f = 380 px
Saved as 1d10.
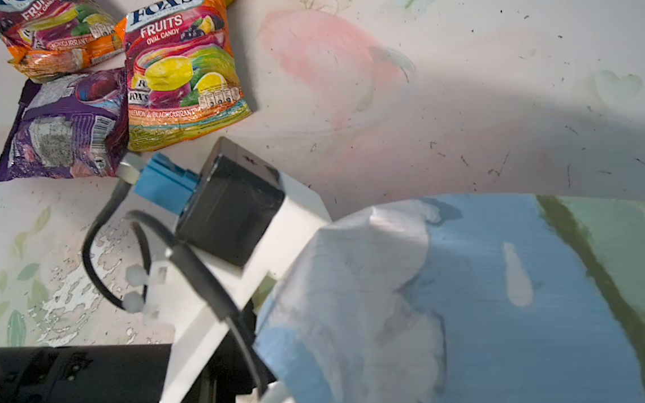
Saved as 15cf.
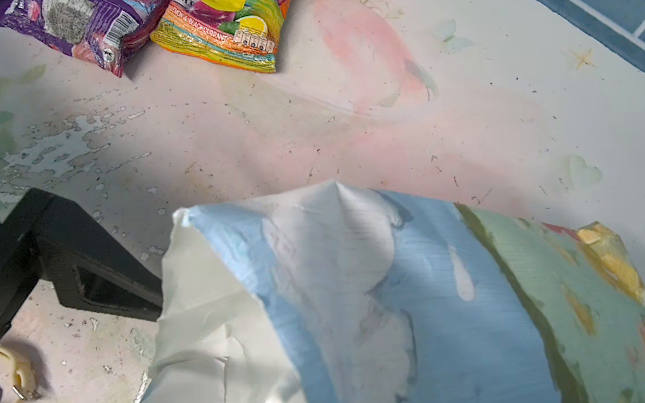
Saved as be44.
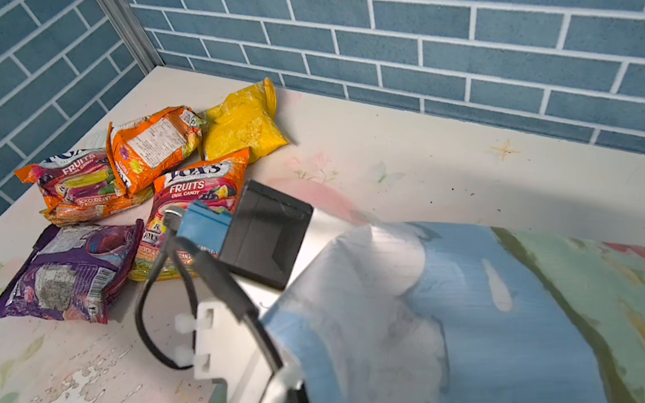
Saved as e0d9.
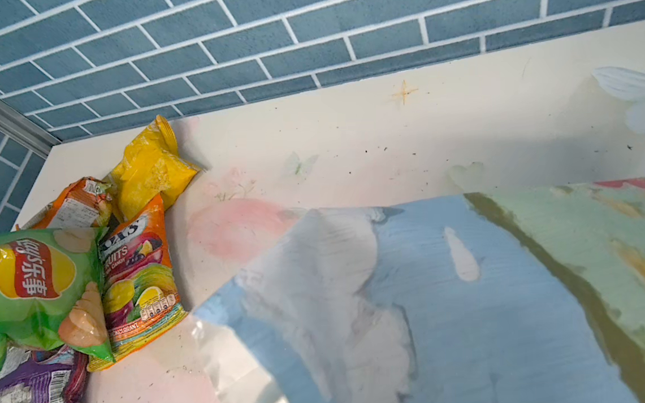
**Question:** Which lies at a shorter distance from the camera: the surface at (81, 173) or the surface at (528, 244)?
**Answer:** surface at (528, 244)

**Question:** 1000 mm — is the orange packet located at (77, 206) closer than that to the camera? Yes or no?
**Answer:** yes

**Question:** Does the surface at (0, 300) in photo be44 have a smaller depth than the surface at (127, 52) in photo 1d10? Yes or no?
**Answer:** no

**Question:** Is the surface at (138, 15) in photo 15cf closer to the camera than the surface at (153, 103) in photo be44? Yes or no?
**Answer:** yes

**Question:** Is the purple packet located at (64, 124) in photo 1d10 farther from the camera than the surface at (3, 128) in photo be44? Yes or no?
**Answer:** no

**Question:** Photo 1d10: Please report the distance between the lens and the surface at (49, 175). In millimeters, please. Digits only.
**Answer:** 416

